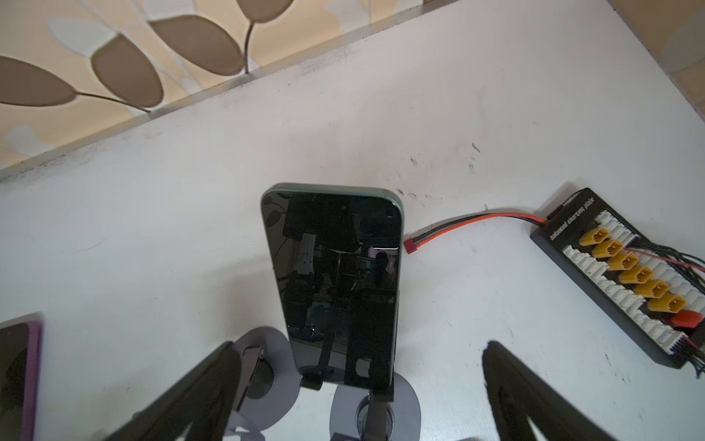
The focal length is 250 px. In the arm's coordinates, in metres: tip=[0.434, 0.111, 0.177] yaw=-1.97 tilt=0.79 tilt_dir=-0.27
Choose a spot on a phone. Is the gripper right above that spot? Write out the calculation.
Phone: pixel (335, 267)
Spot straight below the gripper: (372, 335)
Gap right in the image ≈ -0.018 m
Gap up in the image ≈ 0.035 m
Image right, in the arm's axes = (cos(yaw), sin(yaw)) = (cos(-1.97), sin(-1.97)) = (-0.389, -0.921)
Image up, in the arm's axes = (-sin(yaw), cos(yaw)) = (0.921, -0.389)
Move = gap right × image right + gap up × image up = -0.018 × (-0.389, -0.921) + 0.035 × (0.921, -0.389) = (0.039, 0.003) m
New position = tip + move = (0.434, 0.111) + (0.039, 0.003) = (0.473, 0.114) m
Length of the move = √(0.039² + 0.003²) = 0.039 m
Lined up (within 0.02 m)? 0.039 ≥ 0.02, so no
